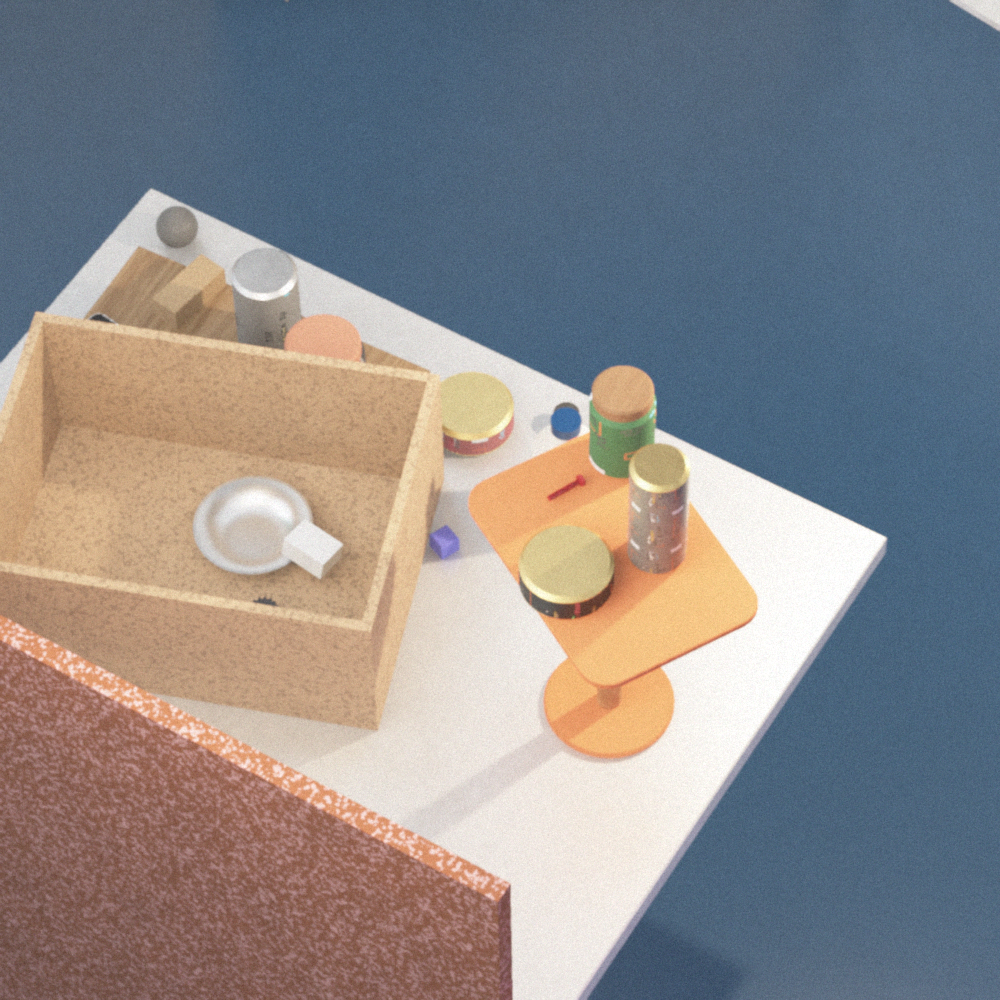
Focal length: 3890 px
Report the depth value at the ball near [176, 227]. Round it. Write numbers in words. Three hundred ninety-nine centimetres
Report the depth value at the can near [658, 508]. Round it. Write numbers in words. Three hundred thirty-eight centimetres
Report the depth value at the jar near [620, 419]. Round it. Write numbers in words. Three hundred forty-five centimetres
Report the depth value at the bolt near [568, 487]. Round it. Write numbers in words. Three hundred fifty-two centimetres
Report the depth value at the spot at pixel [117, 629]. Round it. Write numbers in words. Three hundred sixty-two centimetres
